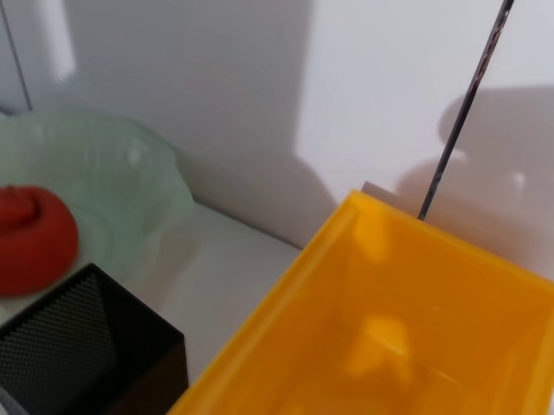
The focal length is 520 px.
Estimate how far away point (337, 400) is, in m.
0.353
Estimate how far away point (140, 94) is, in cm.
44.3
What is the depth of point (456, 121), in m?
0.320
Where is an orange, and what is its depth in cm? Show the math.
Location: (31, 233)
Edge pixels: (39, 188), (39, 290)
Apparent span = 290 − 188 = 102 px
True span ≈ 7.6 cm
Depth = focal length × true span / apparent span = 520 × 7.6 / 102 = 38.7 cm
